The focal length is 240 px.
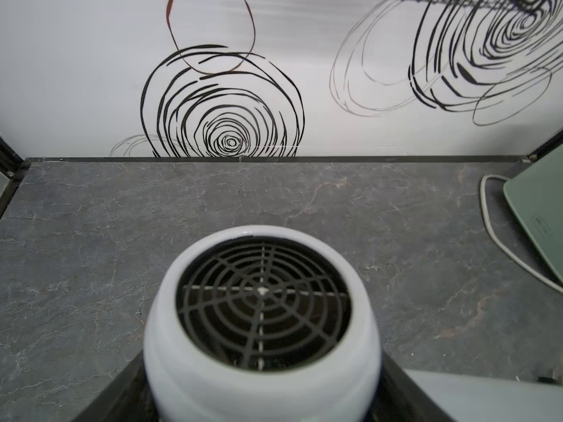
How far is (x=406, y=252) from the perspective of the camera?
0.434 meters

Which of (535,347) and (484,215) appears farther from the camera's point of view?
(484,215)

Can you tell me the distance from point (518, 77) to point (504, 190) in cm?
19.5

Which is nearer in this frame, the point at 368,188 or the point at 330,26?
the point at 330,26

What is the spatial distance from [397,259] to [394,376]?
15.27 inches

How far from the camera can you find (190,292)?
0.232 ft

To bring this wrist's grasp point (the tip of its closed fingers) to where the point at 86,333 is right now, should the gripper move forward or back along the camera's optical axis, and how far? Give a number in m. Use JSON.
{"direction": "forward", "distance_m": 0.193}

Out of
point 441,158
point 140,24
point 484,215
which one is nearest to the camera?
point 140,24

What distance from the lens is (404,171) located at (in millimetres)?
542

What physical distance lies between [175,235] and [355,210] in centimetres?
33.0

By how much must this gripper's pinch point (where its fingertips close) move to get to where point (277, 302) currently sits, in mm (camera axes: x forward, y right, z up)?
(-22, 8, 25)

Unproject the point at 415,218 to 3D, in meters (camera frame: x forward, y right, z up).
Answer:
(0.477, 0.251, -0.013)

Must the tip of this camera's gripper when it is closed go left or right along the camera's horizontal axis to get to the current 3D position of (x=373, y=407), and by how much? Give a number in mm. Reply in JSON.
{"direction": "right", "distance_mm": 39}

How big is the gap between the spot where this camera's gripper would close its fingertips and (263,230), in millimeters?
44

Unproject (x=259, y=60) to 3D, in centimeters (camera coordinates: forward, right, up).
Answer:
(37.7, -3.7, 22.5)

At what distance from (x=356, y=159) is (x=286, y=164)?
170mm

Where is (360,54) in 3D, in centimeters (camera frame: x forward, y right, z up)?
(40.1, 12.6, 23.8)

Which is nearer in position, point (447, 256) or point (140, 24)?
point (140, 24)

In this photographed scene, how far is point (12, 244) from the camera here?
1.067 ft

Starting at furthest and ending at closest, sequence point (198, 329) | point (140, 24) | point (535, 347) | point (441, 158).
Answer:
1. point (441, 158)
2. point (535, 347)
3. point (140, 24)
4. point (198, 329)

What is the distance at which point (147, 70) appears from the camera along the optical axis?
0.355 m

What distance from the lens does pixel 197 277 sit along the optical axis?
76 millimetres

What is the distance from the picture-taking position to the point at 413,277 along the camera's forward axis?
0.411m

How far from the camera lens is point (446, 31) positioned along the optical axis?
0.396 metres

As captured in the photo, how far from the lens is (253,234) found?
94mm

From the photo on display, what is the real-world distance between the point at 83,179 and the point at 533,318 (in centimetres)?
79.0

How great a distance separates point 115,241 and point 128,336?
14.2cm
